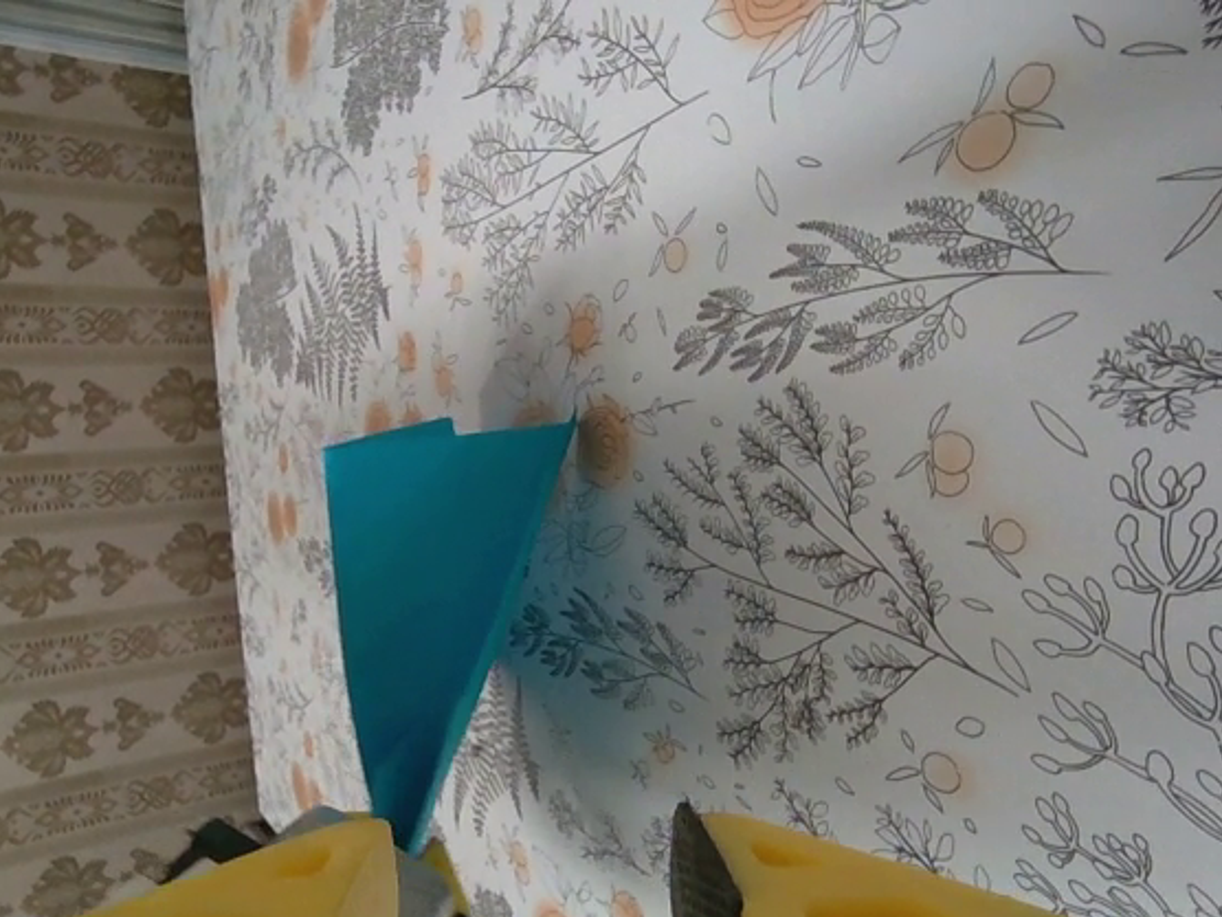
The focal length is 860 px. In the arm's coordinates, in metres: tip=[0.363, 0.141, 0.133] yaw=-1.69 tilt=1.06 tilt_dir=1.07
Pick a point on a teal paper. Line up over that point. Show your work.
Teal paper: pixel (431, 506)
Spot straight below the gripper: (1102, 673)
Gap right in the picture ~ -0.189 m
Gap up in the picture ~ 0.021 m
Picture right, in the arm's axes = (cos(yaw), sin(yaw)) = (cos(-1.69), sin(-1.69)) = (-0.119, -0.993)
Picture up, in the arm's axes = (-sin(yaw), cos(yaw)) = (0.993, -0.119)
Move = gap right * picture right + gap up * picture up = -0.189 * (-0.119, -0.993) + 0.021 * (0.993, -0.119) = (0.043, 0.185) m
New position = tip + move = (0.363, 0.141) + (0.043, 0.185) = (0.406, 0.326) m
Distance to move = sqrt(0.043**2 + 0.185**2) = 0.190 m
Already lined up (within 0.02 m)? 0.190 >= 0.02, so no
